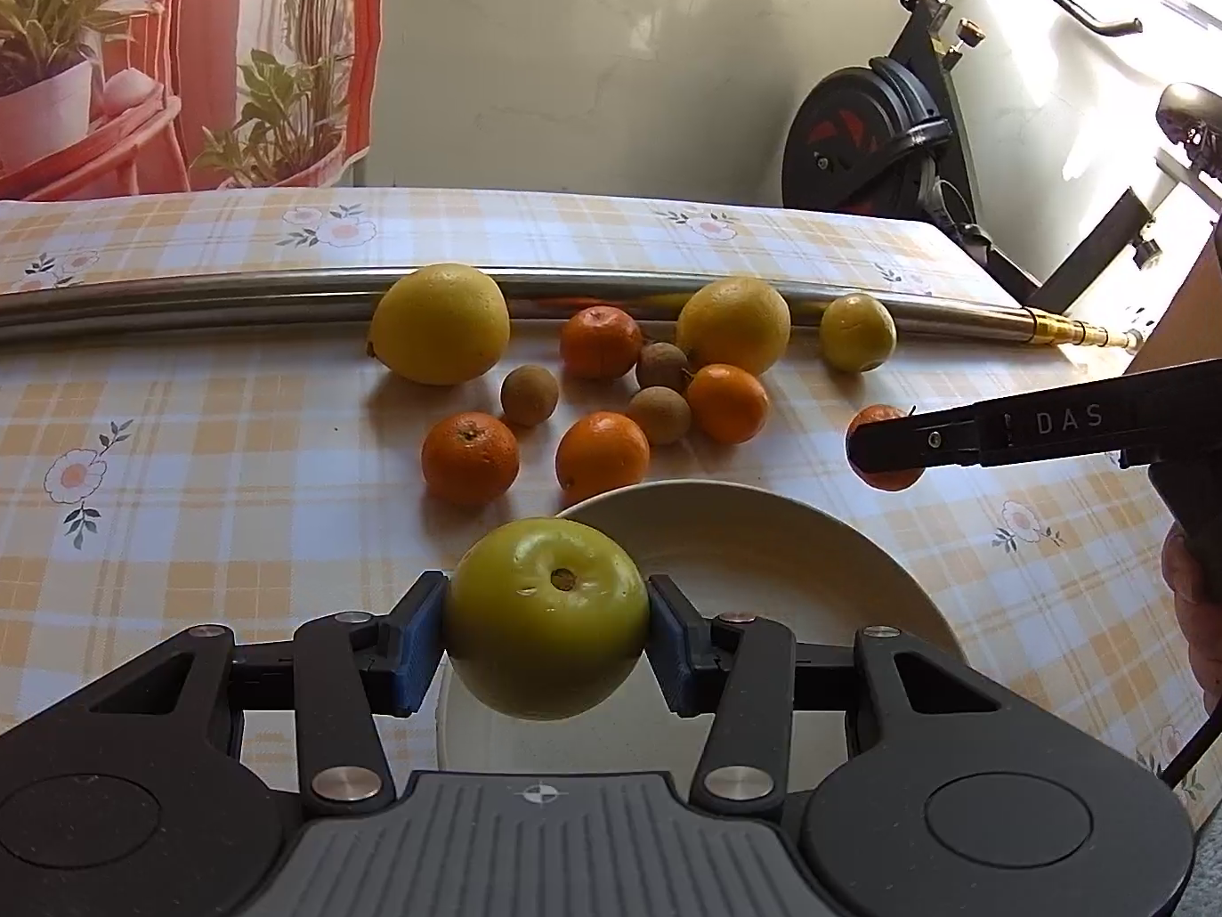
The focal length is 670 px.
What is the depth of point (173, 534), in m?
0.232
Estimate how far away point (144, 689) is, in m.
0.077
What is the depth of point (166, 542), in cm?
22.9
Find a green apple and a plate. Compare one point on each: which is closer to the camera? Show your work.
Green apple: pixel (545, 615), depth ≈ 12.1 cm
Plate: pixel (778, 540), depth ≈ 25.7 cm
Comparison: 12.1 < 25.7
Closer to the camera: green apple
